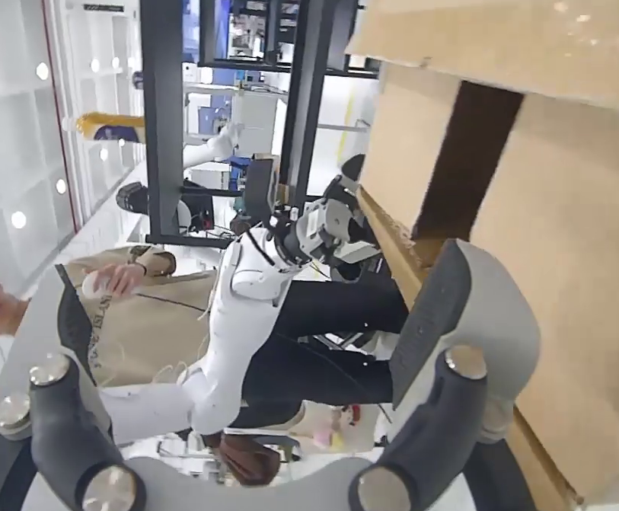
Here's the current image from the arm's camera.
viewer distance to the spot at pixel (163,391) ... 24.6 inches
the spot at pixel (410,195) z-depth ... 10.7 inches
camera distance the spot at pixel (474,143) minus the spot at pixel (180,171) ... -28.7 inches
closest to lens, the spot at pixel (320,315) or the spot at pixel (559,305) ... the spot at pixel (559,305)
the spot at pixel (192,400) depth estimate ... 25.2 inches
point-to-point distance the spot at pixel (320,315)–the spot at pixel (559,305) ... 36.1 inches
